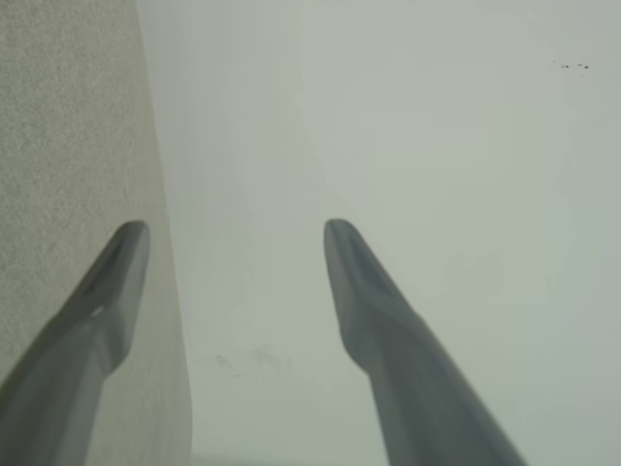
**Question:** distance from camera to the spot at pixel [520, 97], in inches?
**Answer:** I'd estimate 24.3 in.

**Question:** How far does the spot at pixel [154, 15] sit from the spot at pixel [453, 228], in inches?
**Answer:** approx 21.6 in

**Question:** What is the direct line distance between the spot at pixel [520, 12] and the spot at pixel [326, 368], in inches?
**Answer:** ~28.5 in

